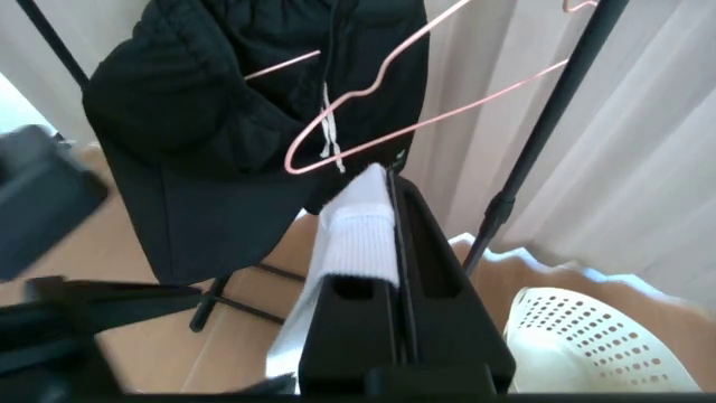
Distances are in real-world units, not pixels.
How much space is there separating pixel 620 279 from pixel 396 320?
1501 mm

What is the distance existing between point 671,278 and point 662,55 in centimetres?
82.6

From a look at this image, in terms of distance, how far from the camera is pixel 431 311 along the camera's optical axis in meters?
0.081

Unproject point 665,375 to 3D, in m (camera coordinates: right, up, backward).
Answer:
(0.736, -0.407, -0.847)

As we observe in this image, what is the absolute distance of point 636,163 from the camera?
0.851 meters

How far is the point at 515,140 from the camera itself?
37.29 inches

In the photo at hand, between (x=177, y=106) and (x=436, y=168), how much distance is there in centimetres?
79.9

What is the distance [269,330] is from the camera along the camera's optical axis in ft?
3.968

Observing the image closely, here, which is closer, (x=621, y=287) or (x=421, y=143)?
(x=421, y=143)

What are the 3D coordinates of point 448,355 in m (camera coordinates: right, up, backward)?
(0.019, -0.030, -0.072)

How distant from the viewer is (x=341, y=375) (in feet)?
0.226

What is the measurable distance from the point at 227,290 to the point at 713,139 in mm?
1383

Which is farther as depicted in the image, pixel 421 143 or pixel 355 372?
pixel 421 143

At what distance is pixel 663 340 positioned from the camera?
1.136 m

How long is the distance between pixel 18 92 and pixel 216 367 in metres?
1.211

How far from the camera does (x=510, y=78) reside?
773 millimetres

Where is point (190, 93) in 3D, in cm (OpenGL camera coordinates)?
(-17.7, 12.0, -39.8)

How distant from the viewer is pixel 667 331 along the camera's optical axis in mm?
1150

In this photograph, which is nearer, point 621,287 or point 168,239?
point 168,239

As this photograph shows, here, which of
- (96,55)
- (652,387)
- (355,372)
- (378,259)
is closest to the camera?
(355,372)

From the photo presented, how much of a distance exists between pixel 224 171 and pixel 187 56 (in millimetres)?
137

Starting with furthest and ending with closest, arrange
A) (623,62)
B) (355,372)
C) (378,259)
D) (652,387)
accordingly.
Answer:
(652,387)
(623,62)
(378,259)
(355,372)

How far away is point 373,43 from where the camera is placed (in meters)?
0.488
